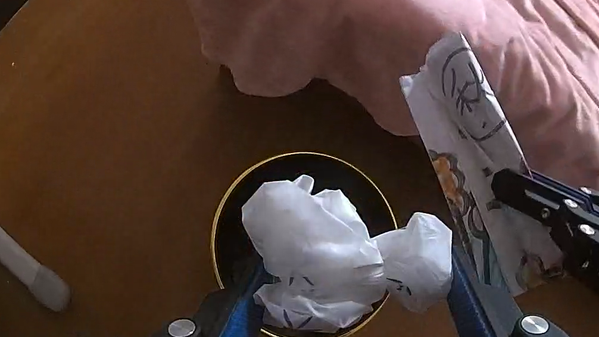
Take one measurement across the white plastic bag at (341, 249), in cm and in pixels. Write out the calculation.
Real size ≈ 5.6 cm
Endpoints: (264, 262), (450, 231)
Apparent size = sqrt((450 - 264)^2 + (262 - 231)^2) = 189 px
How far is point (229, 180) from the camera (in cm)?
64.4
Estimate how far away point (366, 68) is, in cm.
41.6
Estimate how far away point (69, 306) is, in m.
0.47
